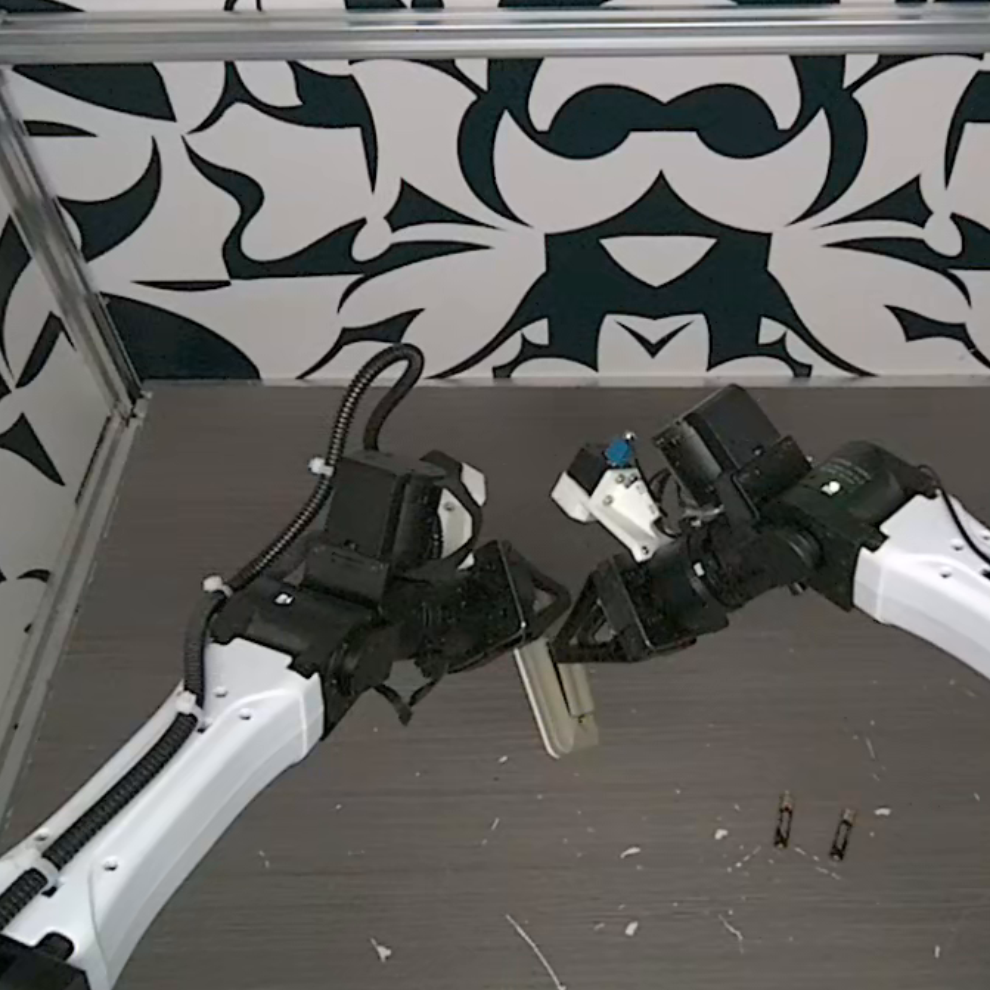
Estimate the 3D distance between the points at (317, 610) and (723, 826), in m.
0.457
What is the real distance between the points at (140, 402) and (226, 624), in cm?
76.8
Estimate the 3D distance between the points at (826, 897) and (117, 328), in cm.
92.9
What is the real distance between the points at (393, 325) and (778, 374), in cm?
43.4
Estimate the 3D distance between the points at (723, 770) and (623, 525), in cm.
30.3
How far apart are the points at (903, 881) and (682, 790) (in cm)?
18.8
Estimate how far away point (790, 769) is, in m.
0.940
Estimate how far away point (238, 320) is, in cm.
121.1
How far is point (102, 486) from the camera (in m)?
1.211
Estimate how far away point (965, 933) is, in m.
0.862
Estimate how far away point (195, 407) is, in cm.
122.3
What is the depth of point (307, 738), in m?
0.566
